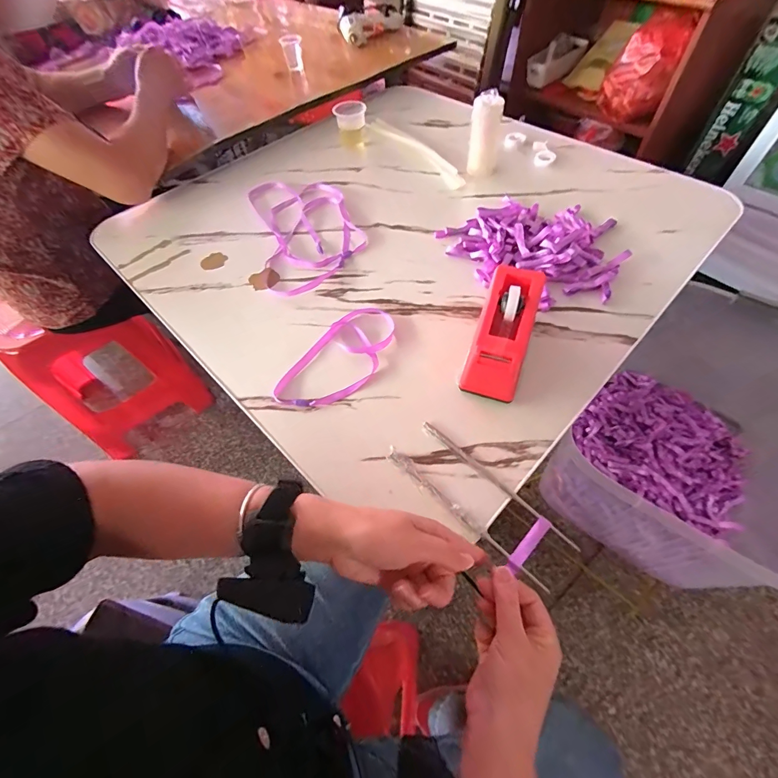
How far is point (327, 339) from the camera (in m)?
0.45
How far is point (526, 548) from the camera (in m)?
0.33
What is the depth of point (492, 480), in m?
0.37
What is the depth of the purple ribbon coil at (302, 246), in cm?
60.4
